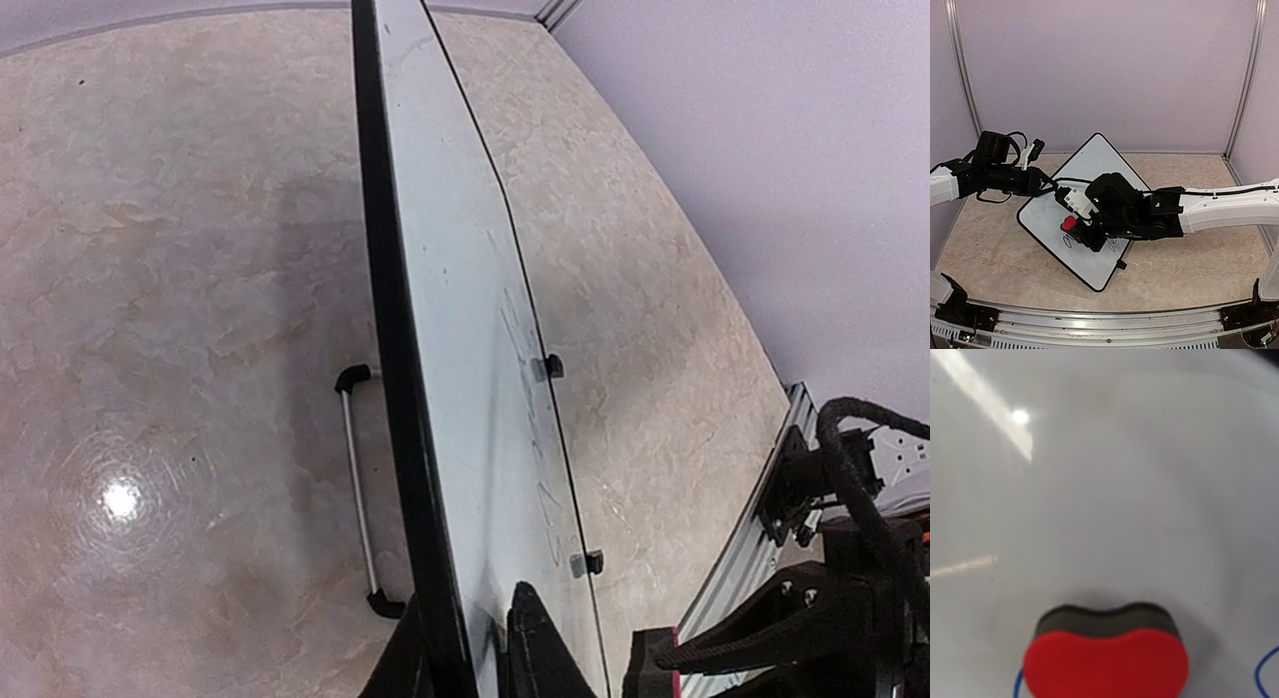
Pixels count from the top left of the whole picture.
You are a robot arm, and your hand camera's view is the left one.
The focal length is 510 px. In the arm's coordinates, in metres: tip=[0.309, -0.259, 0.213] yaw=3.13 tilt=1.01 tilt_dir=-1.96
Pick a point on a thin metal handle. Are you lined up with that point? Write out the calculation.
Thin metal handle: pixel (357, 487)
Spot straight below the gripper: (281, 583)
Offset right in the image ≈ 0.041 m
Offset up in the image ≈ 0.061 m
Image right, in the arm's axes = (cos(yaw), sin(yaw)) = (cos(3.13), sin(3.13)) = (-1.000, 0.012)
Image up, in the arm's axes = (-sin(yaw), cos(yaw)) = (-0.012, -1.000)
Move = offset right × image right + offset up × image up = 0.041 × (-1.000, 0.012) + 0.061 × (-0.012, -1.000) = (-0.042, -0.061) m
Target = tip + move = (0.309, -0.259) + (-0.042, -0.061) = (0.267, -0.320) m
Distance to move = √((-0.042)² + (-0.061)²) = 0.074 m
Lined up (within 0.02 m)? 0.074 ≥ 0.02, so no
